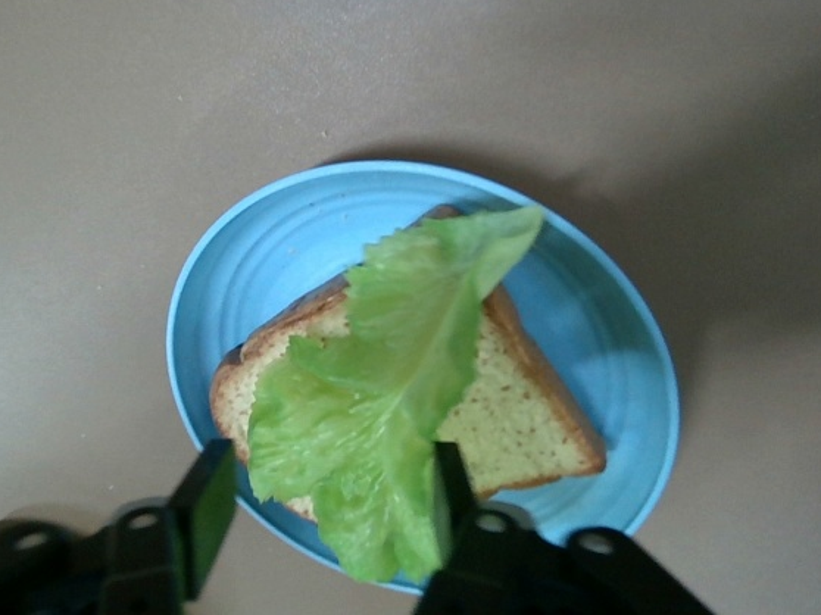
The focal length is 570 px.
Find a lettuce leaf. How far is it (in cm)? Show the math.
Location: (349, 408)
Endpoints: (327, 544), (424, 221)
Apparent size = sqrt((424 - 327)^2 + (544 - 221)^2) = 337 px
Physical size ≈ 11.4 cm
Distance from the camera = focal length * physical size / apparent size = 570 * 11.4 / 337 = 19.3 cm
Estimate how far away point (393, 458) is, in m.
0.174
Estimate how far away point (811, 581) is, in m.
0.233
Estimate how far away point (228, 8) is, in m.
0.207
